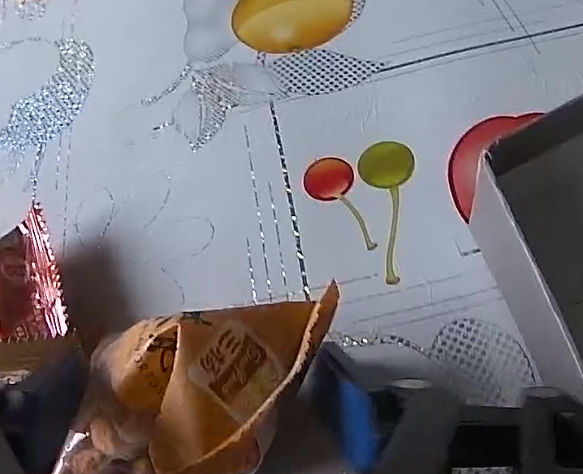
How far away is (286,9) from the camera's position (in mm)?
247

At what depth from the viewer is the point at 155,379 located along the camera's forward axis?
0.121m

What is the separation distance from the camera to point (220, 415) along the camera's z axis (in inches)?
4.60

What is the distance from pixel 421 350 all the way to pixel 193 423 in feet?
0.253

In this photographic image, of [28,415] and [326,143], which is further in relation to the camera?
[326,143]

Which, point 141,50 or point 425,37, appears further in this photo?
point 141,50

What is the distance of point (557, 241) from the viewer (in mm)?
167

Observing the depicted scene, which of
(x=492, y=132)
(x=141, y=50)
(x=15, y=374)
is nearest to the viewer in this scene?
(x=15, y=374)

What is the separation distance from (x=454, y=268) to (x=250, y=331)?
78 millimetres

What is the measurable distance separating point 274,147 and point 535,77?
0.101m

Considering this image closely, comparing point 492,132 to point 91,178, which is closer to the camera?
point 492,132

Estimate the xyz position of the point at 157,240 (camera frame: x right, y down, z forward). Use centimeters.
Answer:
(-4.6, 0.1, 20.3)

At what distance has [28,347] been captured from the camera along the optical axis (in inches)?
6.53

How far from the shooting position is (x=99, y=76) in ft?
0.821

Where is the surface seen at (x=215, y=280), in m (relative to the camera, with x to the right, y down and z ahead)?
(-0.024, 0.014, 0.192)

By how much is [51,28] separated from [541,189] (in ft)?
0.794

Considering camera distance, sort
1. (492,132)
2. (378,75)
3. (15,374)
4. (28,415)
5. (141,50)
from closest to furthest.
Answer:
(28,415) < (15,374) < (492,132) < (378,75) < (141,50)

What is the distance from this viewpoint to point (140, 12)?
26.7cm

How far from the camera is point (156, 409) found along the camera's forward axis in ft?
0.393

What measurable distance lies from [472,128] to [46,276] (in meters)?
0.151

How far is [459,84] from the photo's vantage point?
0.210 metres

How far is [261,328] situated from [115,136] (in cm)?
13.4

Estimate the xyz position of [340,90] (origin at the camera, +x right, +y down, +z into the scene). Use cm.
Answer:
(1.9, -5.4, 21.9)
